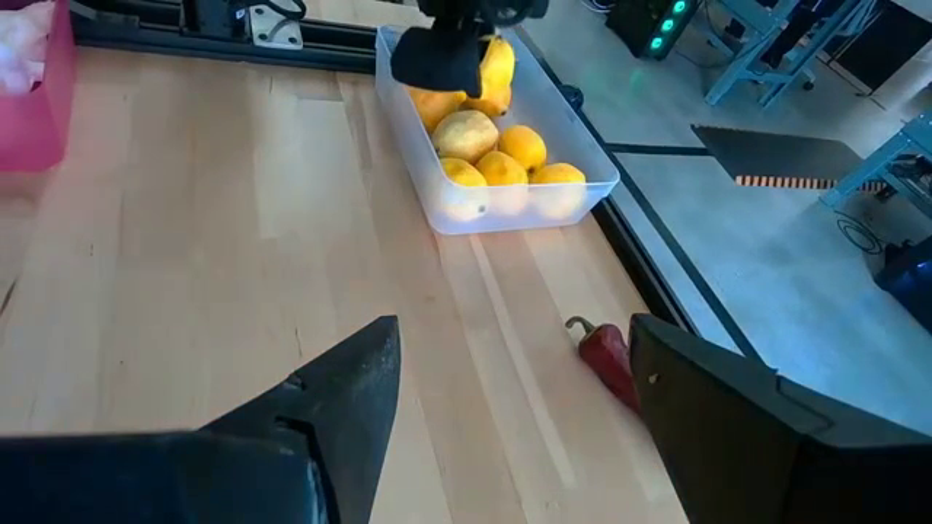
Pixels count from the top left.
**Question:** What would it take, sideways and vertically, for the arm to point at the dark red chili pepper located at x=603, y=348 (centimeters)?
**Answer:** right by 9.6 cm, down by 13.6 cm

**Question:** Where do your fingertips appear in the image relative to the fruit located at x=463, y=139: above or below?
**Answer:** below

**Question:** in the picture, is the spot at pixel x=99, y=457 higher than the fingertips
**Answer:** no

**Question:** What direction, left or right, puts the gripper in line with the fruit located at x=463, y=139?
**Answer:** left

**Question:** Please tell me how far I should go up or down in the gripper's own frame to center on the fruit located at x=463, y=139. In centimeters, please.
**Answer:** up by 0.4 cm

